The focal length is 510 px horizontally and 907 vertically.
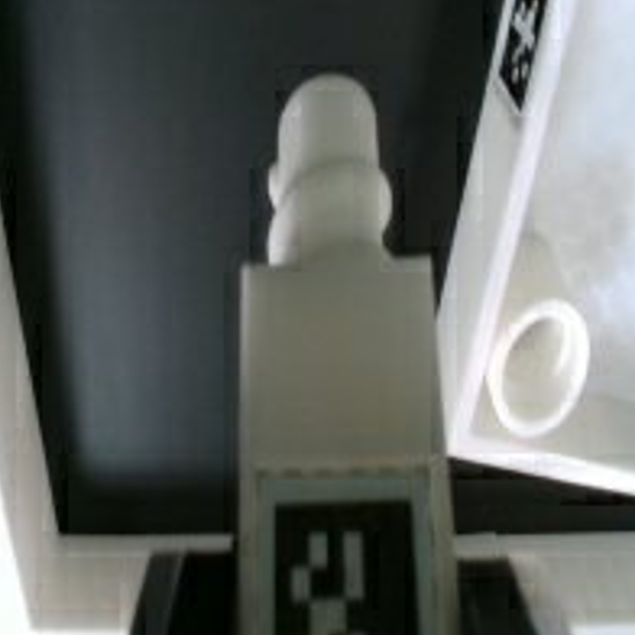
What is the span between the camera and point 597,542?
0.799 feet

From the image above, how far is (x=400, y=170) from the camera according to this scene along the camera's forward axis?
184 millimetres

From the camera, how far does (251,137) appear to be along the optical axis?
7.02 inches

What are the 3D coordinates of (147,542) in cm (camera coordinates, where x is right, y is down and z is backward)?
(-7.8, 5.8, -23.4)

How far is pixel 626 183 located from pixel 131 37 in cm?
17.4

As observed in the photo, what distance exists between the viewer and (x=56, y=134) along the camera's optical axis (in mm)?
175

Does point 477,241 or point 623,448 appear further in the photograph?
point 623,448

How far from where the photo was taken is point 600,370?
0.21 m

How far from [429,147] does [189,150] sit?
8.5 cm

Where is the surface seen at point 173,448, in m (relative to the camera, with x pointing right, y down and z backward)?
(-0.062, 0.032, -0.220)

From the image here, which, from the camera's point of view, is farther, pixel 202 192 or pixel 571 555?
pixel 571 555

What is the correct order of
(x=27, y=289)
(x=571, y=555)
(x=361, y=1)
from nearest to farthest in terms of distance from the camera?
(x=361, y=1)
(x=27, y=289)
(x=571, y=555)

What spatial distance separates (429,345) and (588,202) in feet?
0.45

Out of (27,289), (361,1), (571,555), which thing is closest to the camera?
(361,1)

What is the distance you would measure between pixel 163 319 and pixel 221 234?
0.105ft

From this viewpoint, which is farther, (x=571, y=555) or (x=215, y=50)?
(x=571, y=555)

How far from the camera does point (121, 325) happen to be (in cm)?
19.9

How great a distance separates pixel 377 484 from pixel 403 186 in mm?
121

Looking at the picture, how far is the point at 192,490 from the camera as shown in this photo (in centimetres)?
22.8

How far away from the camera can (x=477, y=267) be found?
174mm

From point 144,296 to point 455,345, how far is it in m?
0.12

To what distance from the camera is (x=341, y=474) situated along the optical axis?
0.07 m

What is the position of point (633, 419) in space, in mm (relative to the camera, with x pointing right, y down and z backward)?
(128, 23, -211)
